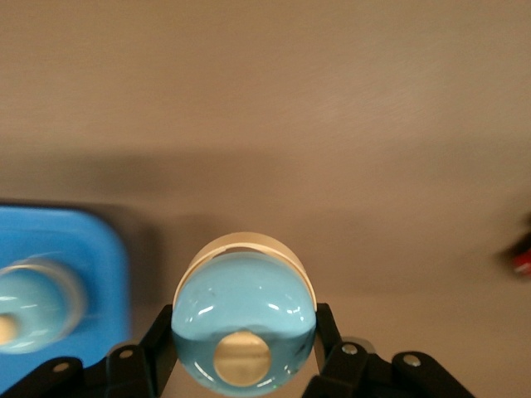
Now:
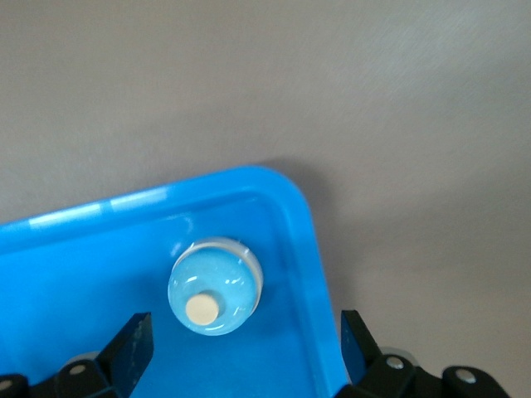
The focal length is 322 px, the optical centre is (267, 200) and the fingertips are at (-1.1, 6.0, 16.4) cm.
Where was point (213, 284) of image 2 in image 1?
[17, 307]
